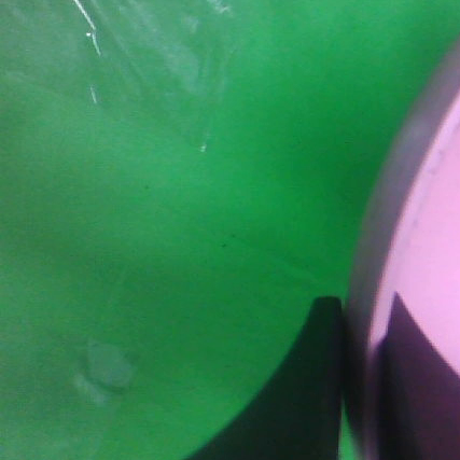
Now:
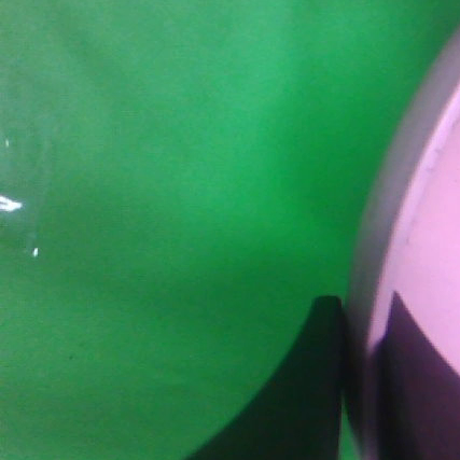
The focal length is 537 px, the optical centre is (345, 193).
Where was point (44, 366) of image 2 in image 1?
[198, 251]
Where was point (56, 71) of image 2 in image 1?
out of view
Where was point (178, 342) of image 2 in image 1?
[298, 241]
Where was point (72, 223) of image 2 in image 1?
[236, 128]
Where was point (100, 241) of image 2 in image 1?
[254, 147]
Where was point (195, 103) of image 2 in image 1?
[339, 33]
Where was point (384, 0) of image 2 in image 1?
out of view
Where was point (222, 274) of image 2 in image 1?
[339, 186]
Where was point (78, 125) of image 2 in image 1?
[251, 43]
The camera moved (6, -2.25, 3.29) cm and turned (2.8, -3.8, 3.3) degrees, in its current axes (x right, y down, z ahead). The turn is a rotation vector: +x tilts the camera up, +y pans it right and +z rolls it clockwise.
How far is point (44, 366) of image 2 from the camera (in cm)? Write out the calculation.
In image 1: (198, 251)
Lens distortion: small
With the camera's turn undone = (198, 251) rotated by (-2.8, 3.8, -3.3) degrees = (239, 284)
Parallax in x = 239 − 44 = 195 px
Pixels from centre = 239 − 345 = -106 px
Depth = (focal length × move right − pixels from centre × move ahead) / parallax = (537 × 6 − (-106) × 3.29) / 195 = (3222 − (-348.74)) / 195 = 3570.74 / 195 = 18.3 cm
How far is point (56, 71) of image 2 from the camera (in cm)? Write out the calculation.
In image 1: out of view, so can't triangulate
Estimated depth ≈ 16.5 cm
